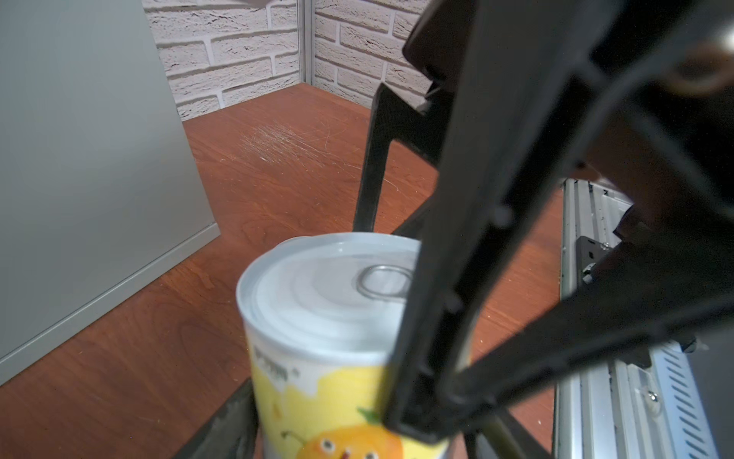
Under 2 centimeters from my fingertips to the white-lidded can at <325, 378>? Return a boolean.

False

